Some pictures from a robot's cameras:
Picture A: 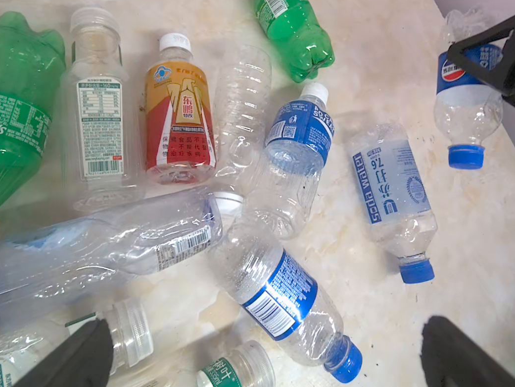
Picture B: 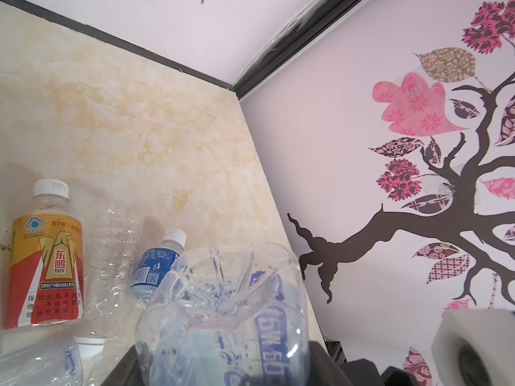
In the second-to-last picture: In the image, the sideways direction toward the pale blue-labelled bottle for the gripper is right.
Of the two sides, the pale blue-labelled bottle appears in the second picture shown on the left.
